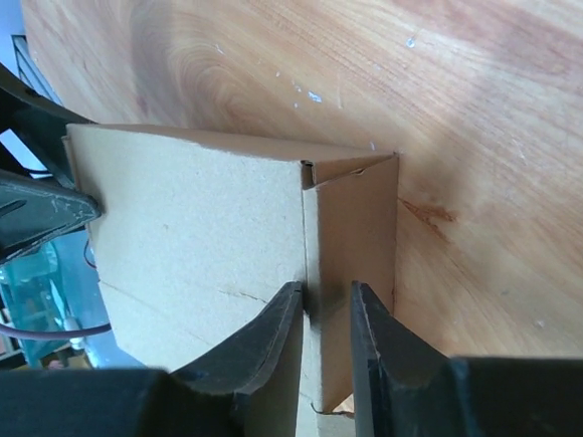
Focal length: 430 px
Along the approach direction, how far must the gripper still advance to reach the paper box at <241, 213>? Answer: Looks like 25 millimetres.
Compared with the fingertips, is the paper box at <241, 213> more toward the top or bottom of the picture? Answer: The paper box at <241, 213> is nearer the top of the picture than the fingertips.
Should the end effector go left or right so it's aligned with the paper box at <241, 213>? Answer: Left, no doubt.
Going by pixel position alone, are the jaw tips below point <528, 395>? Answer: No.
